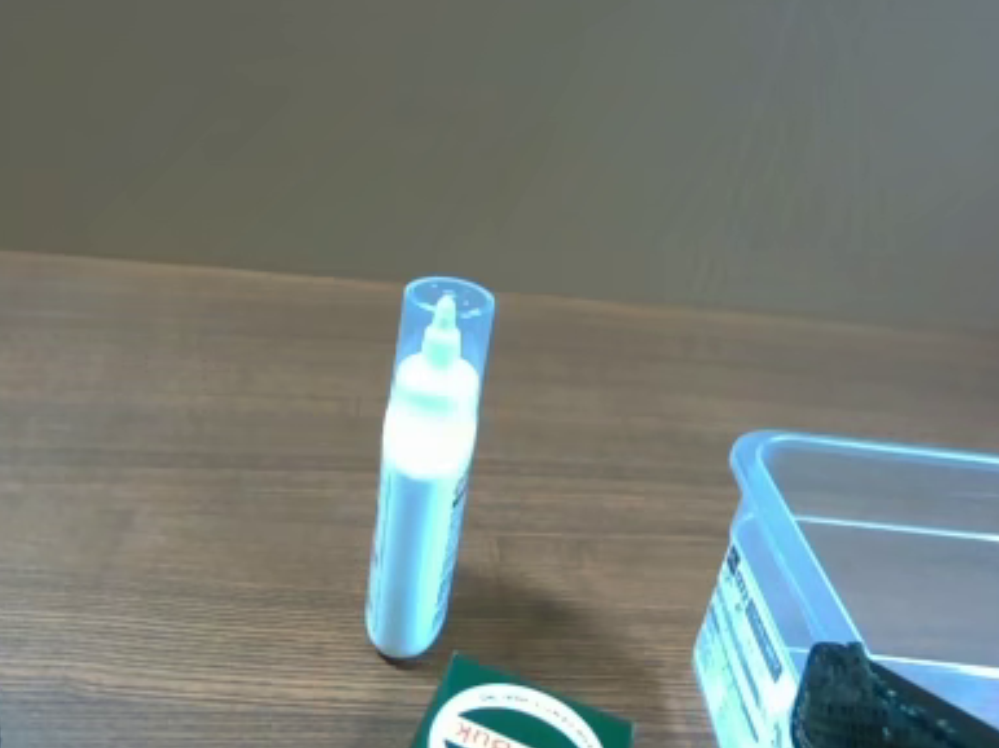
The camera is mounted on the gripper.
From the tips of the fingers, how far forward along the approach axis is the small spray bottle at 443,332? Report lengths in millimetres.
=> around 181 mm
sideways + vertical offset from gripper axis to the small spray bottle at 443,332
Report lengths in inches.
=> right by 0.6 in, down by 1.2 in
